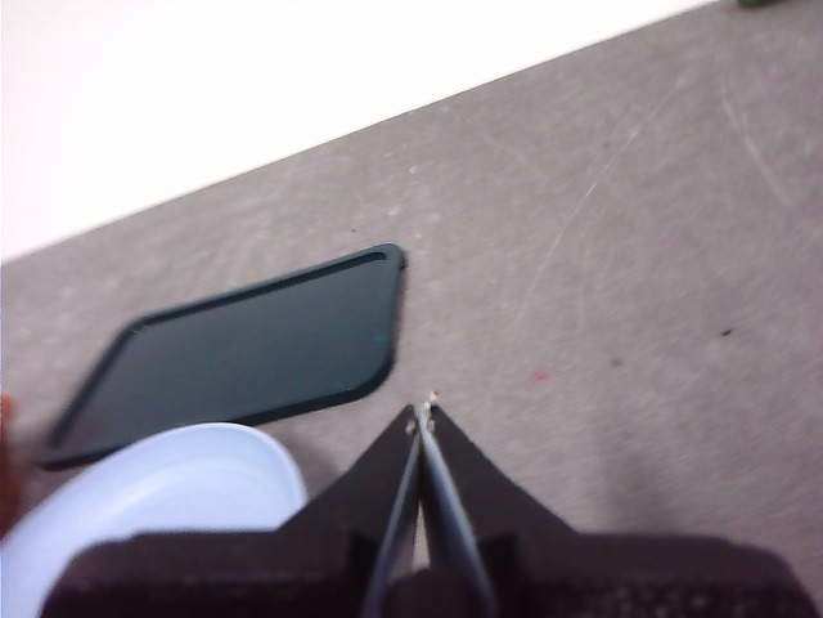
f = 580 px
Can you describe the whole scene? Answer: The camera looks past a dark gripper at a grey, scratched surface that appears tilted in the frame. A dark tray with rounded corners lies on the left, with a white rounded dish in front of it and part of an orange-brown object at the left edge. Beyond the surface is a bright white area, and a bit of something green shows at the top right.
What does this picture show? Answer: A dark gripper points at a scuffed grey surface with a dark rectangular tray and a white rounded dish on it.
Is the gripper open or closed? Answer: It looks closed.
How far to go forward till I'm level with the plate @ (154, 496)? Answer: 15.7 centimeters
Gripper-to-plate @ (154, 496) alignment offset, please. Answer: left: 15.2 centimeters, down: 14.9 centimeters
